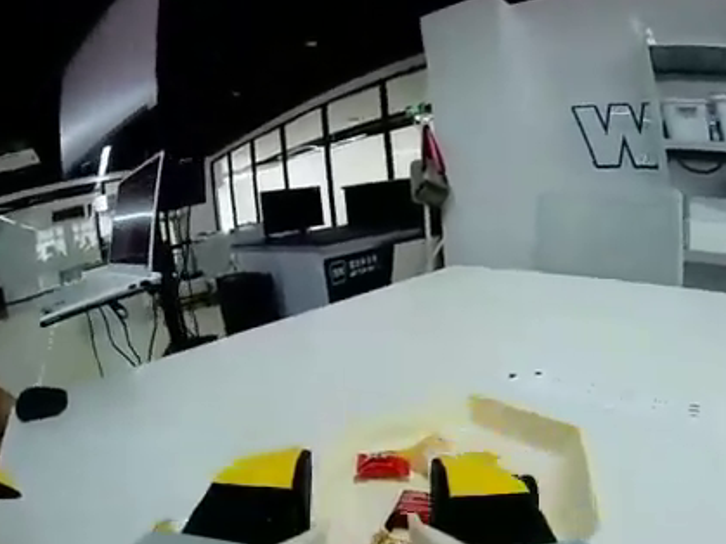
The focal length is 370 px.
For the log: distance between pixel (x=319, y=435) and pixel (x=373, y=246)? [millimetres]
2071 mm

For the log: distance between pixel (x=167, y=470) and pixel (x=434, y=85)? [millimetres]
2828 mm

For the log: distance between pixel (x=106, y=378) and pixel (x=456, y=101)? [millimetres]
2628 mm

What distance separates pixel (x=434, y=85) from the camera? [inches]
97.8 in

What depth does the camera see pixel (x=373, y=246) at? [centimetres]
237.4 cm

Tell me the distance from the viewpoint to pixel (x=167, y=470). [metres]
0.272 m

